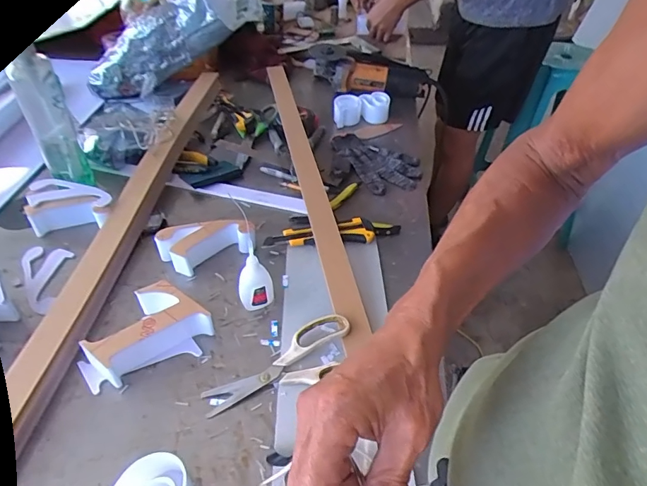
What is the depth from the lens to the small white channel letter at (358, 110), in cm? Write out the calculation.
Opposite edges: (332, 112), (389, 107)
True size across the line of sight ≈ 12.6 cm
Size in the image = √((389 − 332)² + (112 − 107)²) = 57 px
Focal length ≈ 450 px
Depth = focal length × true size ÷ size in the image = 450 × 12.6 ÷ 57 = 99.5 cm
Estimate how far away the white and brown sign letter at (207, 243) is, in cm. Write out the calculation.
Opposite edges: (158, 252), (248, 238)
True size across the line of sight ≈ 13.5 cm
Size in the image = √((248 − 158)² + (252 − 238)²) = 91 px
Depth = focal length × true size ÷ size in the image = 450 × 13.5 ÷ 91 = 66.8 cm
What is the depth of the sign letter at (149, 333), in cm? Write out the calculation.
Opposite edges: (77, 363), (208, 311)
True size across the line of sight ≈ 17.2 cm
Size in the image = √((208 − 77)² + (363 − 311)²) = 141 px
Depth = focal length × true size ÷ size in the image = 450 × 17.2 ÷ 141 = 54.9 cm
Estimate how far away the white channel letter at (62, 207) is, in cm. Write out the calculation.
Opposite edges: (24, 210), (111, 196)
True size across the line of sight ≈ 14.0 cm
Size in the image = √((111 − 24)² + (210 − 196)²) = 88 px
Depth = focal length × true size ÷ size in the image = 450 × 14.0 ÷ 88 = 71.6 cm
